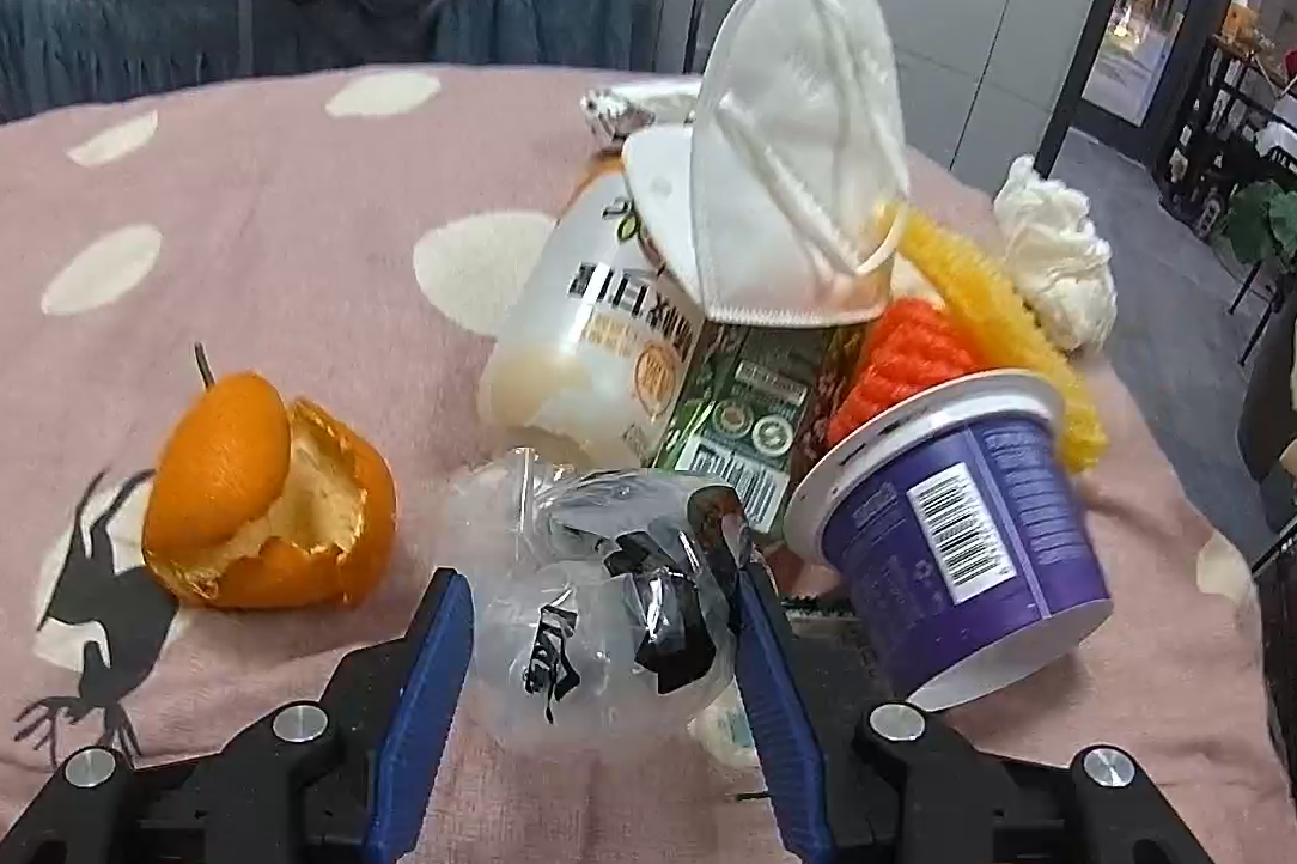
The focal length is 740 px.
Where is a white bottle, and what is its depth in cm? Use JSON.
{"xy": [584, 377], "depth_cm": 21.3}
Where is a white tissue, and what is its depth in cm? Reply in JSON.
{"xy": [1055, 257], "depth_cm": 26.2}
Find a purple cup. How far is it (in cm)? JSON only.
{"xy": [949, 523], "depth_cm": 16.0}
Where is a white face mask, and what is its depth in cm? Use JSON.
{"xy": [777, 204], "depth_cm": 20.3}
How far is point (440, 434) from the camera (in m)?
0.239
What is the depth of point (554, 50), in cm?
93.3
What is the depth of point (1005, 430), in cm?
16.9
